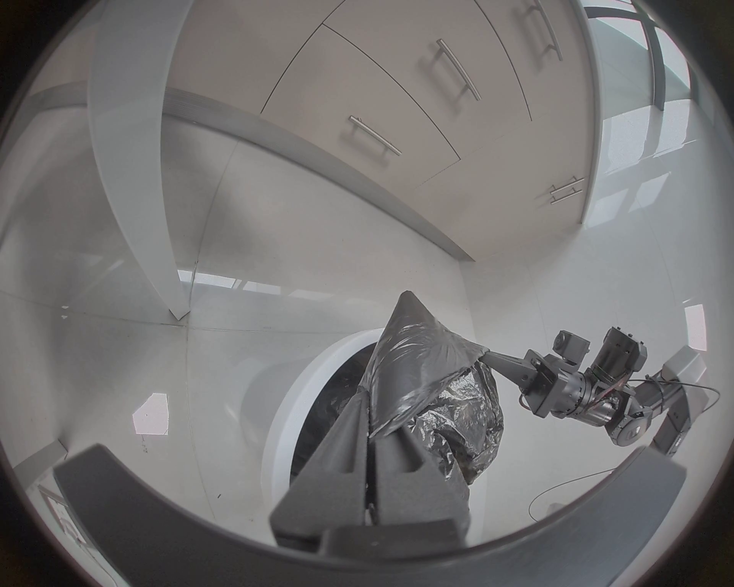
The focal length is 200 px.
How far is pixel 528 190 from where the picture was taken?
51.1 cm

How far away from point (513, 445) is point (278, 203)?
144.1 centimetres

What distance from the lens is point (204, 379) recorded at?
22.3cm

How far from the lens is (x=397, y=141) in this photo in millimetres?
401

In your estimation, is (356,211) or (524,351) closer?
(356,211)

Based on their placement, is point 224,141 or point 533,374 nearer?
point 533,374

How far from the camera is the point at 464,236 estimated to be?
83.0 centimetres

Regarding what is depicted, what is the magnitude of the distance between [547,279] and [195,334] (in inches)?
53.21

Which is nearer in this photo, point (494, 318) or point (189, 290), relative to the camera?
point (189, 290)

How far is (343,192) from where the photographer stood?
21.02 inches

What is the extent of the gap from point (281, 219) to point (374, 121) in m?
0.298

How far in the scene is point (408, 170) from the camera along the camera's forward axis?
491 millimetres

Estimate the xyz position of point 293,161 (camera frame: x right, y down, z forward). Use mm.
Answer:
(-189, -342, 432)

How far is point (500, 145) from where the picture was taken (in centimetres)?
37.3

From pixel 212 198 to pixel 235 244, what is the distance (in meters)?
0.105

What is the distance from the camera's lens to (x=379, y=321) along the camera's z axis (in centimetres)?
50.7

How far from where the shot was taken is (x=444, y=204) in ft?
2.053

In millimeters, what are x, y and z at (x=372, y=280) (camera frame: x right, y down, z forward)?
(14, -37, 526)

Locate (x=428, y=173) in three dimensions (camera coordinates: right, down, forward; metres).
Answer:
(0.176, -0.344, 0.496)

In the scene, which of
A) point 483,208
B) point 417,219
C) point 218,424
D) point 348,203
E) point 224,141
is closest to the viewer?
point 218,424

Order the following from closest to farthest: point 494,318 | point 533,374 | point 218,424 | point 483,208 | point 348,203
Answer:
point 533,374, point 218,424, point 348,203, point 483,208, point 494,318

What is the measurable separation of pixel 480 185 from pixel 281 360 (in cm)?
71.5

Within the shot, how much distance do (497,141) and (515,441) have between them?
130.4 centimetres
